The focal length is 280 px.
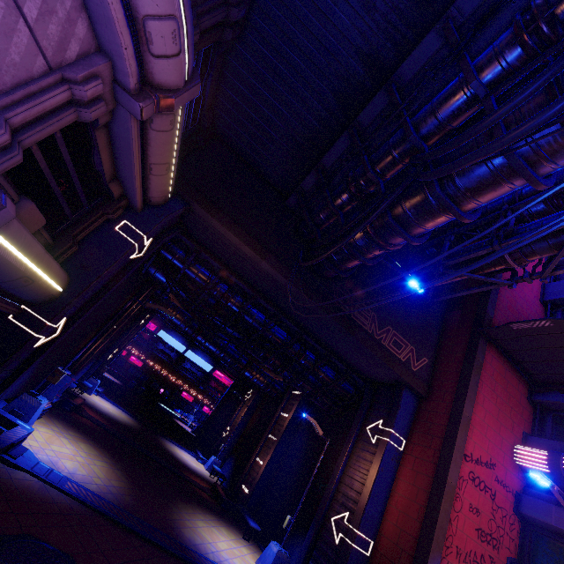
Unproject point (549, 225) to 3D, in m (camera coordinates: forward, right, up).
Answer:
(3.01, 2.86, 0.61)

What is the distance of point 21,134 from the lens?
16.0 feet

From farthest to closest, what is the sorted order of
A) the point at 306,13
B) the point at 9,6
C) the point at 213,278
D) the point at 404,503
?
1. the point at 213,278
2. the point at 404,503
3. the point at 306,13
4. the point at 9,6

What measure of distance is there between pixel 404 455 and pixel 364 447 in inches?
68.2

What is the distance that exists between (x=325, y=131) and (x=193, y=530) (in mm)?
15798

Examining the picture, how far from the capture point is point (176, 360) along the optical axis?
143 feet

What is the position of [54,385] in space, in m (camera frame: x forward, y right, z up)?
(11.16, -9.02, -4.10)

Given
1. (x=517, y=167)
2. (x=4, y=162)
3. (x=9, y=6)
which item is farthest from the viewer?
(x=517, y=167)

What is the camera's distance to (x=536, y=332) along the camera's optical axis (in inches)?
438

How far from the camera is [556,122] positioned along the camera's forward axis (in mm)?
3994

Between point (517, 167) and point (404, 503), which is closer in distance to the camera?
point (517, 167)

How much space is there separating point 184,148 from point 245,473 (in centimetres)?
2004

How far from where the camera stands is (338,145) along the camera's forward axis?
9.20 metres

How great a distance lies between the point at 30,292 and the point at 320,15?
33.5 feet

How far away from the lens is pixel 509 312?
14320 millimetres

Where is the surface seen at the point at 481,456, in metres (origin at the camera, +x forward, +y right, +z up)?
(11.02, 7.80, -6.83)

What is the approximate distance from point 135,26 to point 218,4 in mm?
3104

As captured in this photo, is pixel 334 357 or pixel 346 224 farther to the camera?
pixel 334 357

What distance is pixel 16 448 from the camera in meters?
8.22

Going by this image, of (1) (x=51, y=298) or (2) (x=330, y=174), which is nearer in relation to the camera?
(1) (x=51, y=298)

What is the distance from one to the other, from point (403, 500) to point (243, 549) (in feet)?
24.9

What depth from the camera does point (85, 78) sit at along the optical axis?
5.03 metres

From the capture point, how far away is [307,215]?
36.9ft
